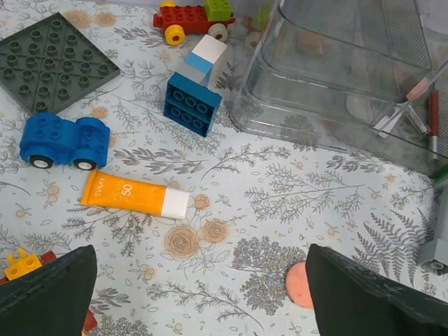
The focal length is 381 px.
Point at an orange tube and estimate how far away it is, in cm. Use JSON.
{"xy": [133, 195], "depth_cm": 42.3}
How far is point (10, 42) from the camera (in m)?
0.485
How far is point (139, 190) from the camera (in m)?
0.425
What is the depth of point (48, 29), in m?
0.508
